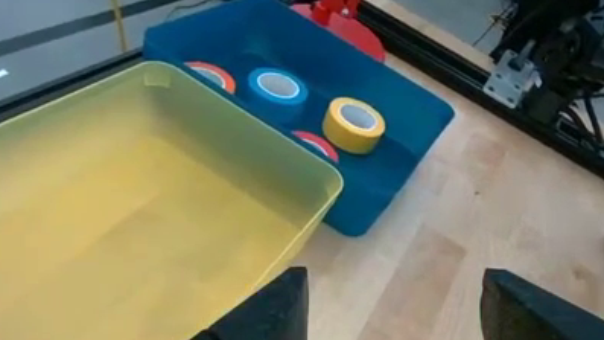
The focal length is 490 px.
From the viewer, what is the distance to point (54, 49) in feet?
6.209

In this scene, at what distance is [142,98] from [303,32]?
210 millimetres

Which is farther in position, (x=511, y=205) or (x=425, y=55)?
(x=425, y=55)

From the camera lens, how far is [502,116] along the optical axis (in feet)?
2.157

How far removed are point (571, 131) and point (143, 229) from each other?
568 mm

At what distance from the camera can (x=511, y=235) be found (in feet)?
1.586

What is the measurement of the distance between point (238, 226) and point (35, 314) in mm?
147

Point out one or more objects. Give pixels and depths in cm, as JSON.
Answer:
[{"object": "yellow bin", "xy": [84, 253], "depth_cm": 33.9}]

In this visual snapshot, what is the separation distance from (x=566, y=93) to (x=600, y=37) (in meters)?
0.091

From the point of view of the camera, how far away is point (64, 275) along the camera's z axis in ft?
1.062

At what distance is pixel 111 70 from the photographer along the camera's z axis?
0.461 metres

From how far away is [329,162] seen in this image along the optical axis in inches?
14.85

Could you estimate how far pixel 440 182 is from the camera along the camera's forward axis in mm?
515

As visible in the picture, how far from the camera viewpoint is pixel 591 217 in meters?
0.549

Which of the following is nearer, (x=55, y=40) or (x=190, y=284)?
(x=190, y=284)

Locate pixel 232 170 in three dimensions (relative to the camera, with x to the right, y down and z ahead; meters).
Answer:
(-0.058, 0.001, 0.423)

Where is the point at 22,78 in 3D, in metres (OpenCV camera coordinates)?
(-0.922, -0.300, 1.732)

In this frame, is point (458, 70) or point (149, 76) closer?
point (149, 76)
